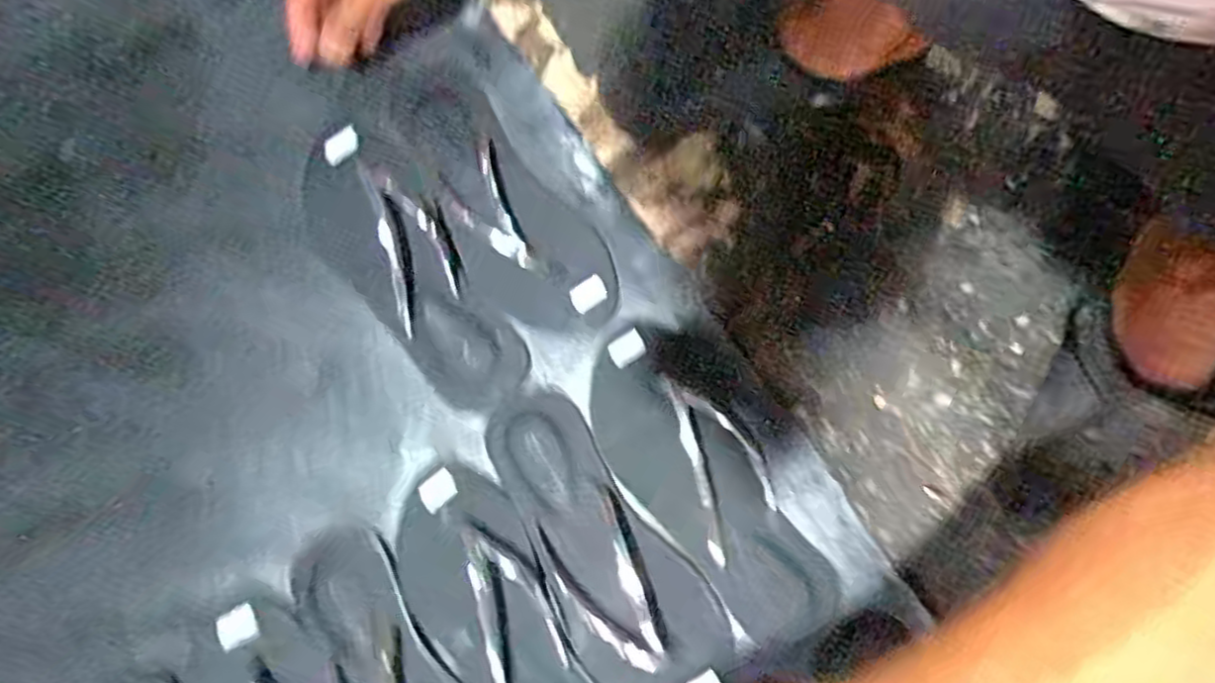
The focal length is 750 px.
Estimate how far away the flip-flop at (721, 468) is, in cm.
52.7
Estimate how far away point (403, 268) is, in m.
0.534
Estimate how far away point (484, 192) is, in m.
0.549
